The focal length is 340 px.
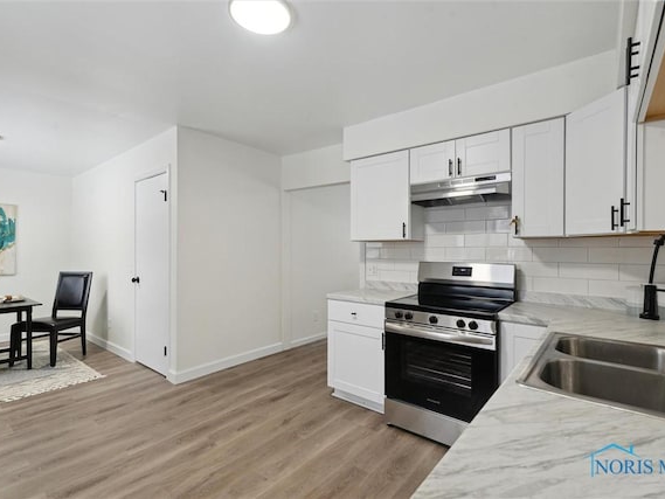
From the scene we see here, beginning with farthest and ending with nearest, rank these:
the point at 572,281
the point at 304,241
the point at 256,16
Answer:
the point at 304,241 → the point at 572,281 → the point at 256,16

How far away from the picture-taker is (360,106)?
281 cm

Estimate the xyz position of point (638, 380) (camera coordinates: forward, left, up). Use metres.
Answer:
(1.07, -0.98, -0.42)

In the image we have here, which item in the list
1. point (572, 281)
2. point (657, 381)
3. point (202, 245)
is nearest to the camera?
point (657, 381)

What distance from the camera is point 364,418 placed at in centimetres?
262

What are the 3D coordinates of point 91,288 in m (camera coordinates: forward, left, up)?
(4.93, 3.40, -0.54)

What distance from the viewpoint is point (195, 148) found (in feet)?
11.4

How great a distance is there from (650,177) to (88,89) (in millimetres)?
3564

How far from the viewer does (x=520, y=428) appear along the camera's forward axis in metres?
0.74

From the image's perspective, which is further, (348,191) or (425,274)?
(348,191)

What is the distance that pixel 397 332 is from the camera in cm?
245

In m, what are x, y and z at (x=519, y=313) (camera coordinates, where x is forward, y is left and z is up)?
(2.03, -1.12, -0.38)

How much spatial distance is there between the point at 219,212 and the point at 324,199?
1721mm

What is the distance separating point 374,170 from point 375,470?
2236mm

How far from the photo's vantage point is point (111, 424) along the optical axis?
260 cm

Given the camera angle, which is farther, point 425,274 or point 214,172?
point 214,172

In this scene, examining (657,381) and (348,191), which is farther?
(348,191)

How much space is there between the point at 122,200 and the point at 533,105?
441 cm

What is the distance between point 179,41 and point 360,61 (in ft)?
3.50

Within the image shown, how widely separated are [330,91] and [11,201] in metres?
5.20

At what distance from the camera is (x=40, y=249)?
528 centimetres

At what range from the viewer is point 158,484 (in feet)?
6.34

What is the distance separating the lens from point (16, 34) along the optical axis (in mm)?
1936
